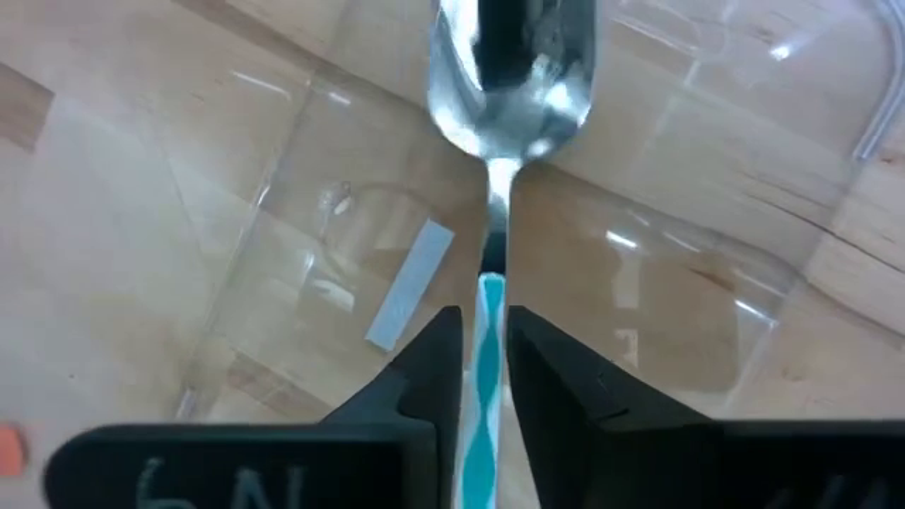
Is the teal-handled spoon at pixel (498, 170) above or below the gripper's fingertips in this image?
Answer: above
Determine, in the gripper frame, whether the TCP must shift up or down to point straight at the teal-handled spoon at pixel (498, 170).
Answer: up
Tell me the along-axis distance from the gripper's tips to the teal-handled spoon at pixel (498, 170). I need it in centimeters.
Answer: roughly 2.5 centimeters
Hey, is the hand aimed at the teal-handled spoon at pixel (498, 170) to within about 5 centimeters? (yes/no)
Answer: yes
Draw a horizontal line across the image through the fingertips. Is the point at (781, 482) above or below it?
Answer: below
